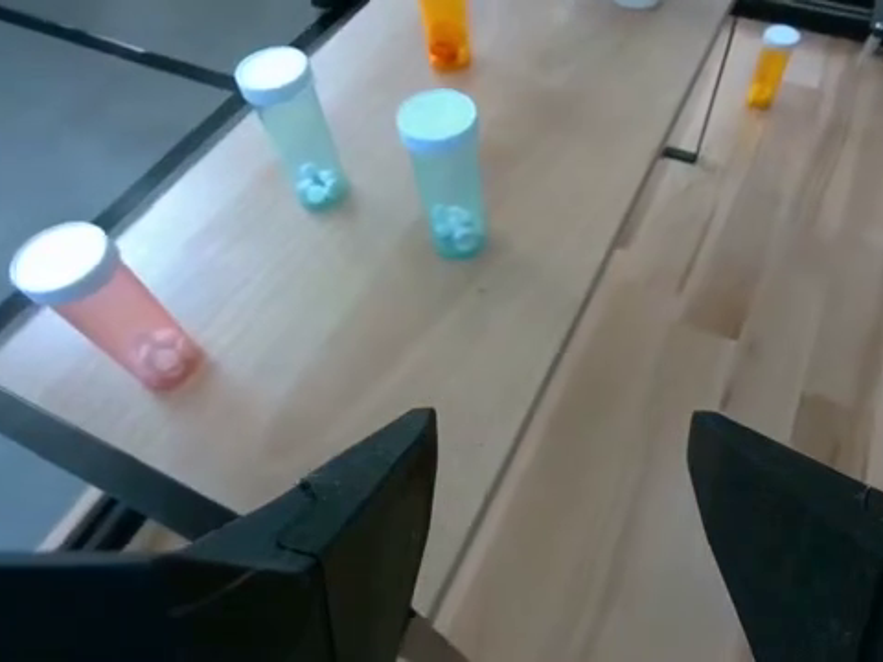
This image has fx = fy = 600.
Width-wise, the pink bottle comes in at 0.9 inches.
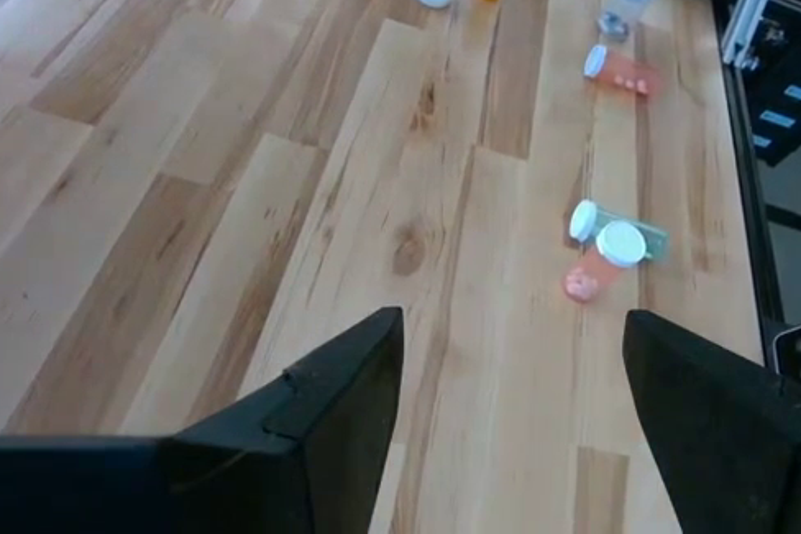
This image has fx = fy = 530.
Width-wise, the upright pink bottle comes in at 0.9 inches.
